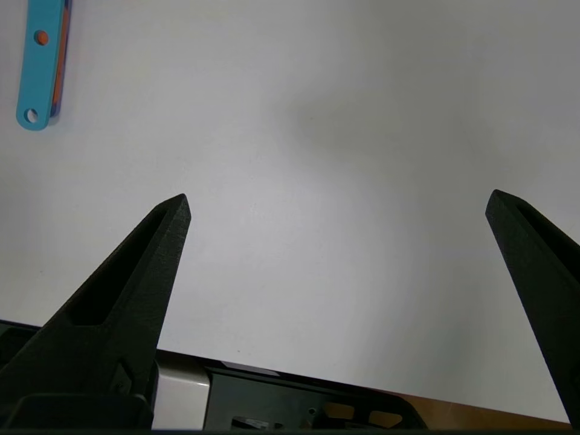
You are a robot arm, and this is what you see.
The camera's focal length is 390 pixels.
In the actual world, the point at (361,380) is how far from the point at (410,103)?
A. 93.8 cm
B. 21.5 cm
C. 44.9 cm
B
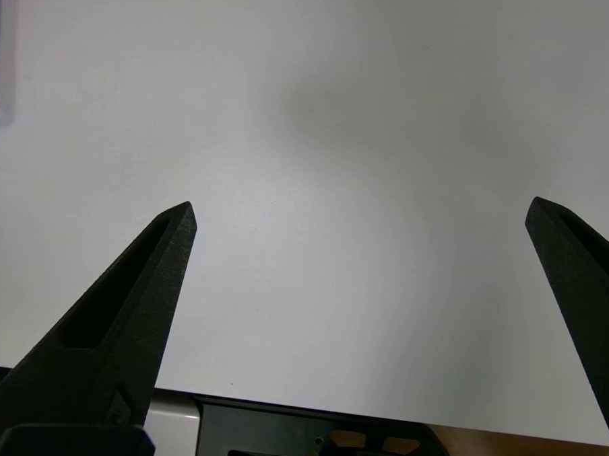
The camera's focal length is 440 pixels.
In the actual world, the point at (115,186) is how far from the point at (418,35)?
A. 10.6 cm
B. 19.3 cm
B
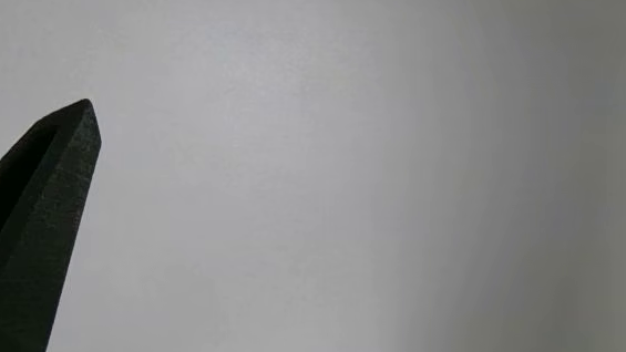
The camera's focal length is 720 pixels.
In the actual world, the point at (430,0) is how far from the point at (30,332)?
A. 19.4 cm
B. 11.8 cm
A
